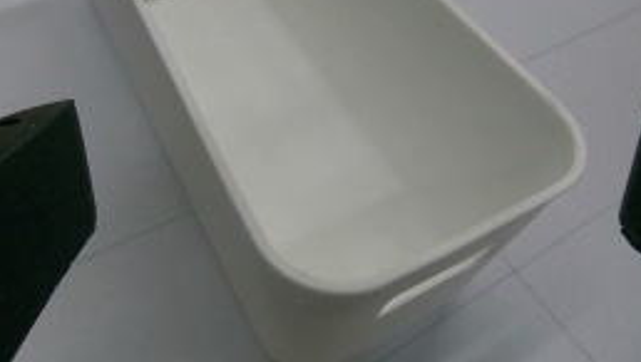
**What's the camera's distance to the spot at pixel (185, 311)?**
20 cm

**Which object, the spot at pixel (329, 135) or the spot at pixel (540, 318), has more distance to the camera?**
the spot at pixel (329, 135)

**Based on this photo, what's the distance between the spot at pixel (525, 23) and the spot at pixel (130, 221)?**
25 cm

